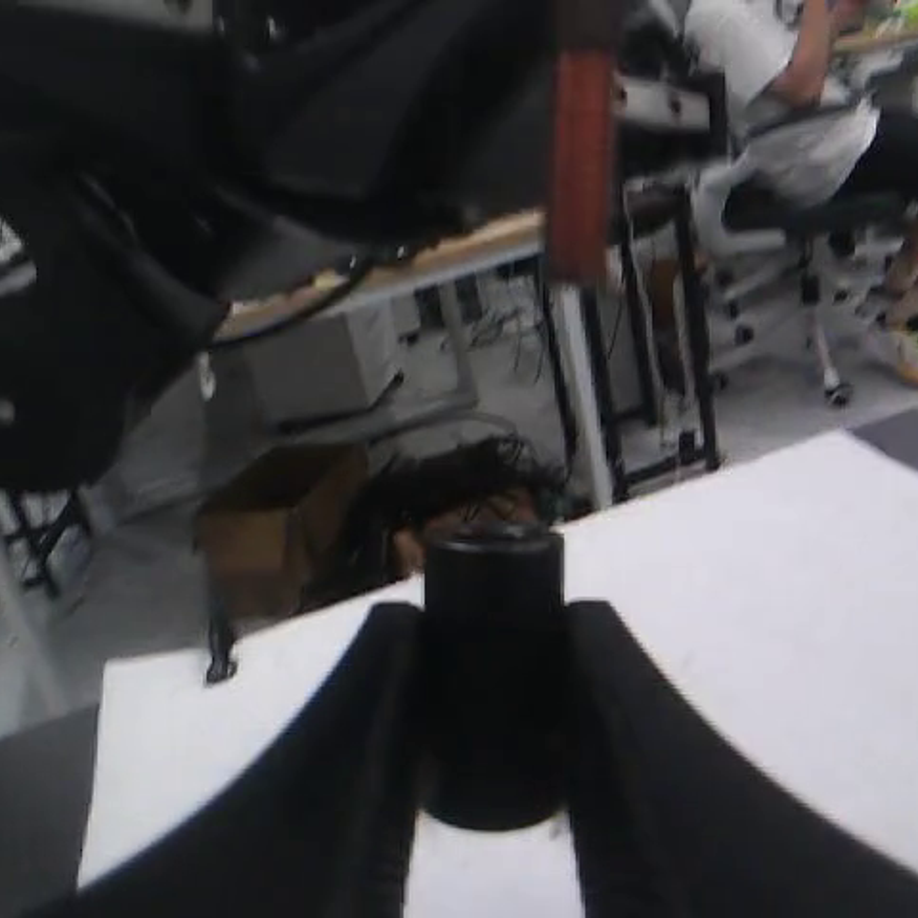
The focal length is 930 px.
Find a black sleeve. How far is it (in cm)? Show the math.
Position in the image: (492, 708)
Edge pixels: (497, 524), (497, 830)
Span in the image = 830 − 524 = 306 px
Physical span ≈ 3.4 cm
Distance from the camera = focal length × physical span ÷ span in the image = 930 × 3.4 ÷ 306 = 10.3 cm
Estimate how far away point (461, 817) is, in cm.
10.6
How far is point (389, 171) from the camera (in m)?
0.164
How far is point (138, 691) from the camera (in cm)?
66.4
